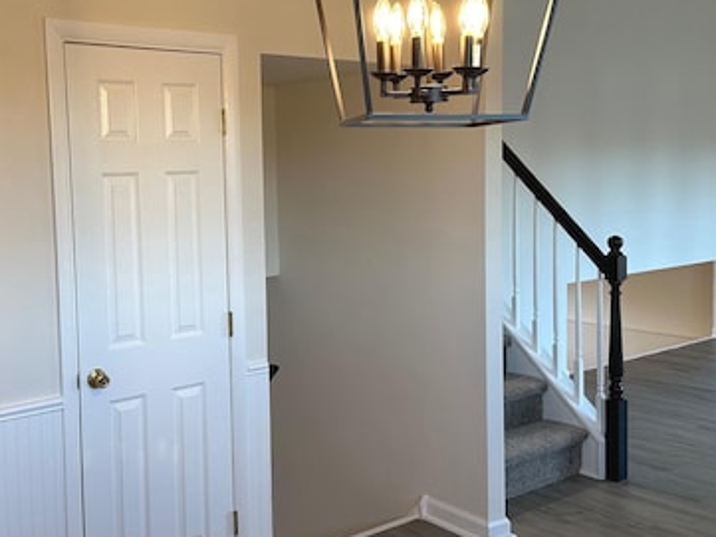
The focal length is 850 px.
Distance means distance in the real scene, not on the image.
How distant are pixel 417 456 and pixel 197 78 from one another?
6.81 ft

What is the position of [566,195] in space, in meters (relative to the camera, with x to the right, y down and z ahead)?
(1.42, -0.51, 5.97)

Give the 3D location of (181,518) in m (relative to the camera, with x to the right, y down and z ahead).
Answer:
(-0.68, 0.95, 3.25)

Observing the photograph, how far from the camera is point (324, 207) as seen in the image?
14.6ft

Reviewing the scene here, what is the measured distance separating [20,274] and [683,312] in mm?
6862

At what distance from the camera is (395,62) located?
56.4 inches

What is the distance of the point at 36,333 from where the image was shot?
2.79 m

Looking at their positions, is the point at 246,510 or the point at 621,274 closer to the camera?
the point at 246,510

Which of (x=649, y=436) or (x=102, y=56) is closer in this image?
(x=102, y=56)

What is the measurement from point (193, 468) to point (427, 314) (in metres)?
1.30

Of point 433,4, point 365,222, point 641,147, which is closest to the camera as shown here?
point 433,4

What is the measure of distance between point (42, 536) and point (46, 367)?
576mm

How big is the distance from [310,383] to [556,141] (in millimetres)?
2475

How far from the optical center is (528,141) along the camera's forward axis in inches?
223

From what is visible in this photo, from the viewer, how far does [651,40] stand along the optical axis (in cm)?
662

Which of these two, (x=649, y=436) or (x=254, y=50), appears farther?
(x=649, y=436)

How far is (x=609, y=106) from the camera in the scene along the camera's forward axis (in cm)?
626

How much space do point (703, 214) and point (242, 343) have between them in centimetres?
524

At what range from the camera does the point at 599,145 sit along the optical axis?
621 cm

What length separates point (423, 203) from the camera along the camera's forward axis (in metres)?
3.91

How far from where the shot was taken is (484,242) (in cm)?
365

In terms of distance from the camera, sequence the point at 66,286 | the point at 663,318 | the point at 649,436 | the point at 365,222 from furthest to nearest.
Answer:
the point at 663,318 → the point at 649,436 → the point at 365,222 → the point at 66,286

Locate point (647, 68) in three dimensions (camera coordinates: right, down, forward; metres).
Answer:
(2.18, -1.53, 6.59)
